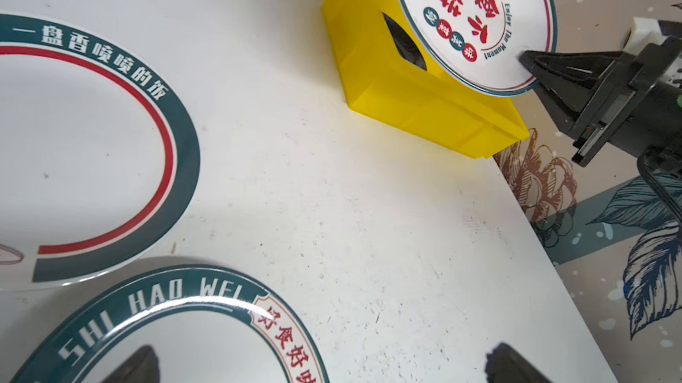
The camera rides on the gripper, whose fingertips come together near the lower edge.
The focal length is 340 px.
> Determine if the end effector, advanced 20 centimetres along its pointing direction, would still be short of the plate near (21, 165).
no
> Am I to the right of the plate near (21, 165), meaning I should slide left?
yes
